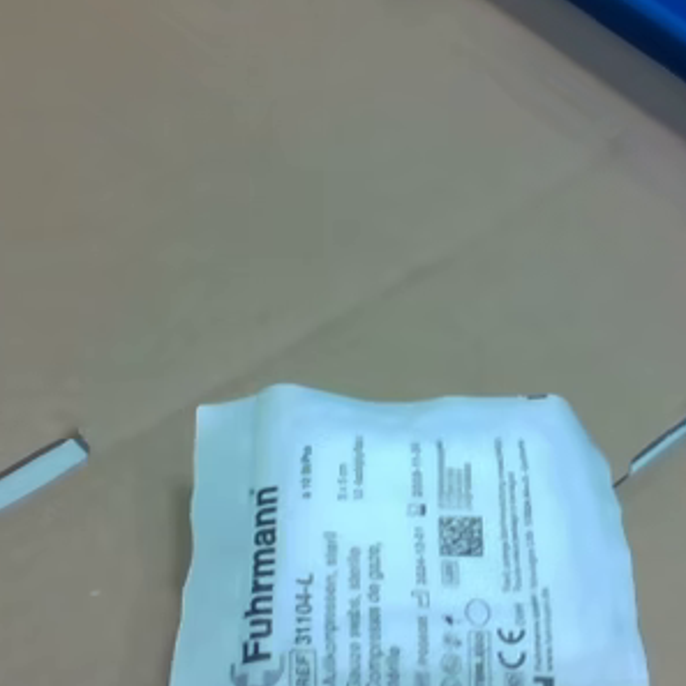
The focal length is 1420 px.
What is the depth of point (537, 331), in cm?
34.7
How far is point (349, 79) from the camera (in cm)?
40.0
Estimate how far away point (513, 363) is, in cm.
33.9
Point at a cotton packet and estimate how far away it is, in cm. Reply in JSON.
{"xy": [409, 567], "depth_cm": 26.5}
